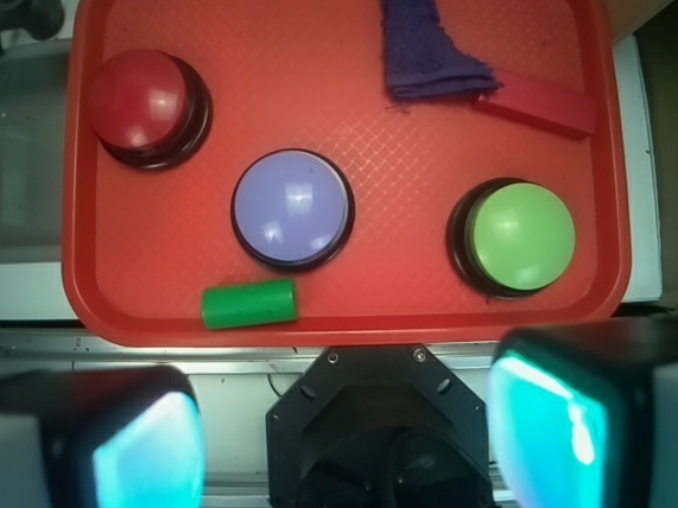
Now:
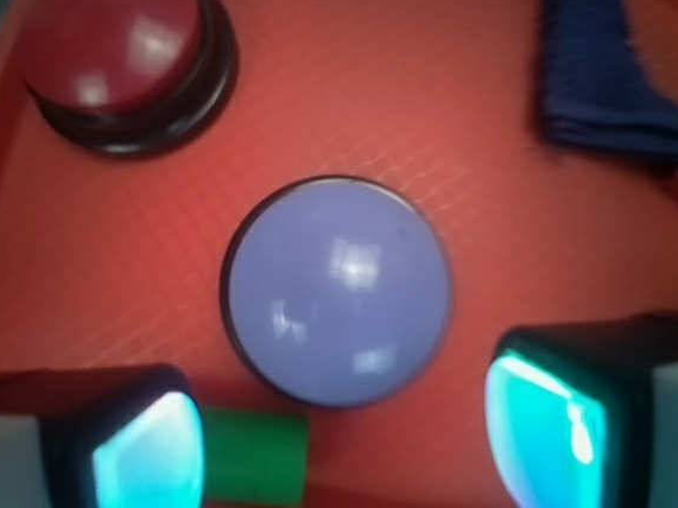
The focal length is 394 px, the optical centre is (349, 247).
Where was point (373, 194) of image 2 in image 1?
[295, 155]
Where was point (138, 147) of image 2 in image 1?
[168, 162]
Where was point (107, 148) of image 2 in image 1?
[151, 166]
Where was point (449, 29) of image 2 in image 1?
[327, 46]
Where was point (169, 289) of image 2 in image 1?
[205, 233]
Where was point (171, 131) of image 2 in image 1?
[184, 149]
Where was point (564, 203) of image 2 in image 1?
[415, 134]
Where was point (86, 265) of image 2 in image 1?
[157, 231]
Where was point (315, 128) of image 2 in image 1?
[262, 127]
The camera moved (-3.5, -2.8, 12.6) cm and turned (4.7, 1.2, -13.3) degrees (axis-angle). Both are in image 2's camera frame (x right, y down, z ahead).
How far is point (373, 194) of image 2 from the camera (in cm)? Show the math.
In image 1: (295, 155)
Lens distortion: small
Corrected for the turn = (295, 155) rotated by (-4.7, -1.2, 13.3) degrees = (306, 177)
Shift in x = 306 - 373 = -67 px
Pixels from centre = 306 - 349 = -43 px
Depth = (focal length × move right - pixels from centre × move ahead) / shift = (394 × (-3.5) - (-43) × 12.6) / (-67) = (-1379 - (-541.8)) / (-67) = -837.2 / (-67) = 12.5 cm
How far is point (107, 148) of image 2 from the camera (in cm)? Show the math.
In image 1: (151, 166)
Lens distortion: too large to triangulate
Depth by eye ≈ 14.5 cm
